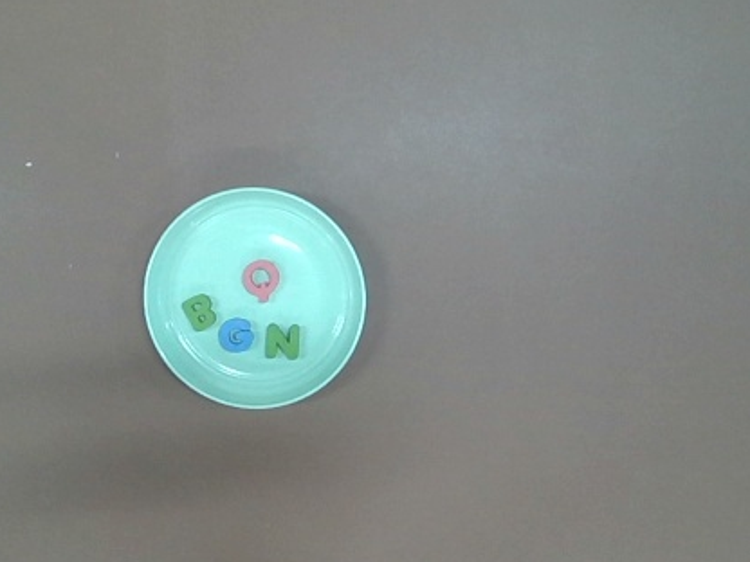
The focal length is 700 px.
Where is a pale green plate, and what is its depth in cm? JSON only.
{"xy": [172, 249], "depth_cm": 62.6}
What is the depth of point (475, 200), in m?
0.629
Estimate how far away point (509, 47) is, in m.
0.607
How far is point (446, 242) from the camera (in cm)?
63.6
